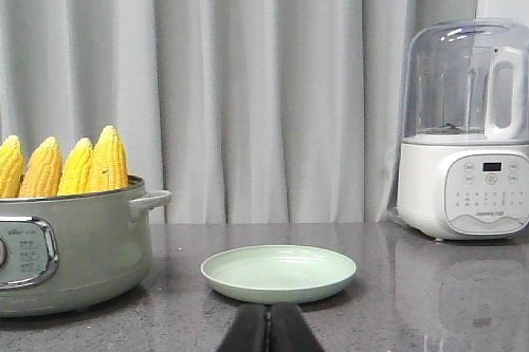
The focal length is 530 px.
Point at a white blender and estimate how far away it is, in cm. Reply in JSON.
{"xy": [466, 165], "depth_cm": 80.9}
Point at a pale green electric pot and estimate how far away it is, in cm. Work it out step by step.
Pixel: (10, 257)
Endpoints: (49, 196), (53, 312)
Apparent size = √((53 - 49)² + (312 - 196)²) = 116 px
Real size ≈ 12.1 cm
Distance from the camera = focal length · real size / apparent size = 530 · 12.1 / 116 = 55.3 cm
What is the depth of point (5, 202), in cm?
52.6
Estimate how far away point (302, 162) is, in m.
1.022
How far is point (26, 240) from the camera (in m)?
0.525
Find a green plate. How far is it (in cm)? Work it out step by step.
Pixel: (261, 275)
Endpoints: (203, 274), (353, 274)
Apparent size = 353 - 203 = 150 px
Real size ≈ 18.0 cm
Distance from the camera = focal length · real size / apparent size = 530 · 18.0 / 150 = 63.6 cm
